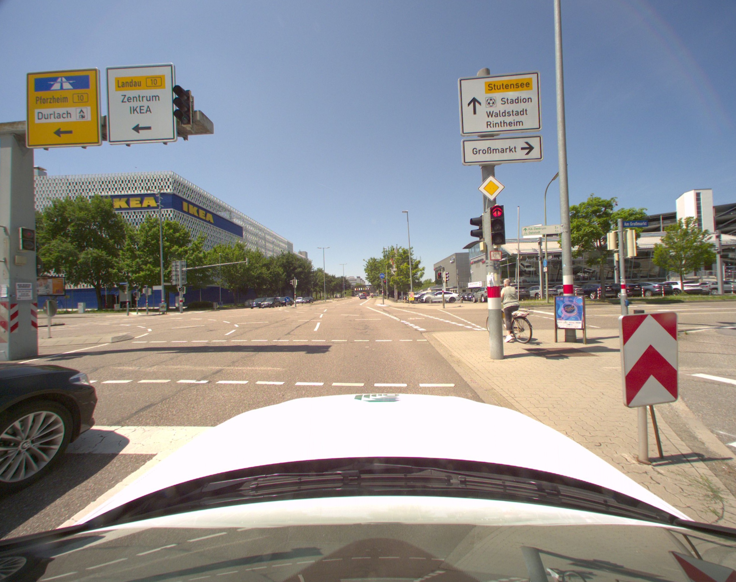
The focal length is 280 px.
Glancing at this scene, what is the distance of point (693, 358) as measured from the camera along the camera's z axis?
218 inches

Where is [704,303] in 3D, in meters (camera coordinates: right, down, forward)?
(20.49, 0.89, 17.06)

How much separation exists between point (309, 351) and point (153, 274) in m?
46.5

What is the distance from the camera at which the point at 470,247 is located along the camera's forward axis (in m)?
65.8

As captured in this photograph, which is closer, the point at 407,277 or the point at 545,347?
the point at 545,347

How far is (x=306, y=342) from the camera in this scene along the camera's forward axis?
27.1 feet

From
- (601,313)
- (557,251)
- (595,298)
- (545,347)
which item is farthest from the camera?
(557,251)

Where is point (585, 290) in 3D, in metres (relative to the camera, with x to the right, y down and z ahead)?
(20.72, 0.06, 26.88)

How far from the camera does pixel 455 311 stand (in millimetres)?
18512

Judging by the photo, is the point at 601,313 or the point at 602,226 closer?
the point at 601,313

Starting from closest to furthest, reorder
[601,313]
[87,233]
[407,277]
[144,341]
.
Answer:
[144,341]
[601,313]
[407,277]
[87,233]

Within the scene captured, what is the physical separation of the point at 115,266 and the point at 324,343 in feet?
170

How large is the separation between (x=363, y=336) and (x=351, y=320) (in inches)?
205

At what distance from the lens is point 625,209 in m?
19.5

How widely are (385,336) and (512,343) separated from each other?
3.71 m

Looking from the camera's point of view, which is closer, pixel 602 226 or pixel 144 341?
pixel 144 341

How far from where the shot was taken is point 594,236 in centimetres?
1879

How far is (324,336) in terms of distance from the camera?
30.7ft

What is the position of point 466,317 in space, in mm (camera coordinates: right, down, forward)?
(4915, 1457, 14561)

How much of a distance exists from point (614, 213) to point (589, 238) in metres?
2.58

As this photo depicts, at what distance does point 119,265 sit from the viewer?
42527mm

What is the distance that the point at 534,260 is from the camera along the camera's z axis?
135 ft

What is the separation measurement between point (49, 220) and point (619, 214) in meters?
72.6
